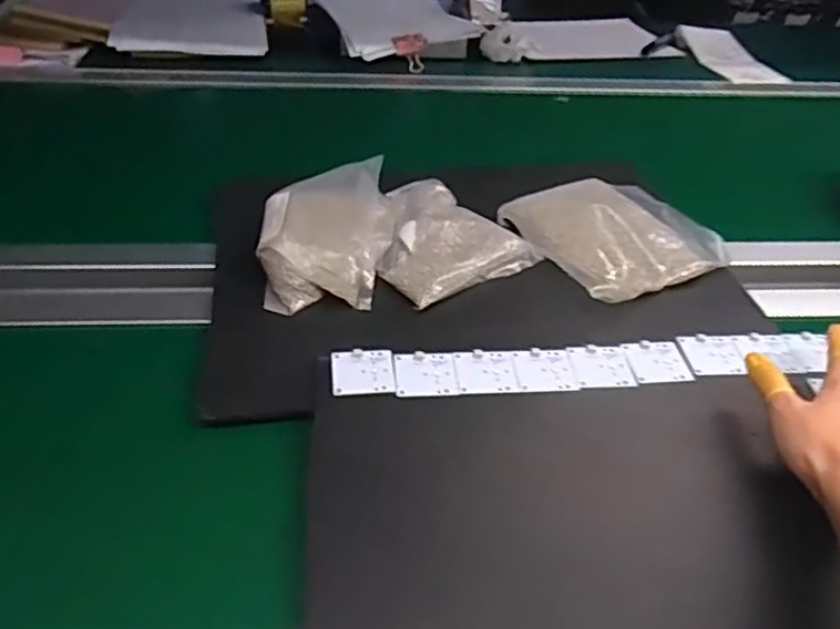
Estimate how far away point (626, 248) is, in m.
0.677
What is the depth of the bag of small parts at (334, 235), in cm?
64.2
